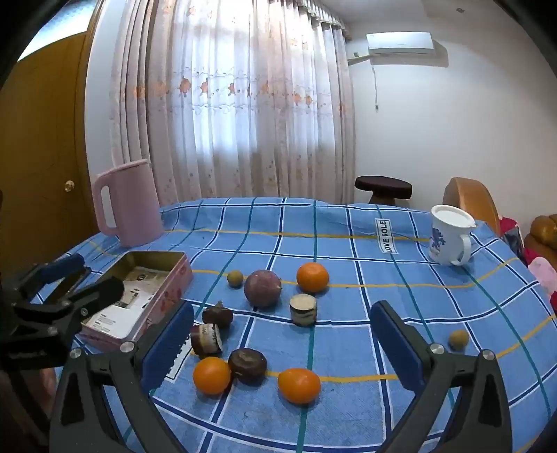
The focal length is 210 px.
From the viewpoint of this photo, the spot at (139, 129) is 80.7 cm away.
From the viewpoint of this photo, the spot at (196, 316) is 26.5 cm away.
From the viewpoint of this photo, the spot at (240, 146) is 132.5 cm away.
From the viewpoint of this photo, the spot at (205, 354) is 20.5 cm away.
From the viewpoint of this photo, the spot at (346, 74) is 183.0 cm away.
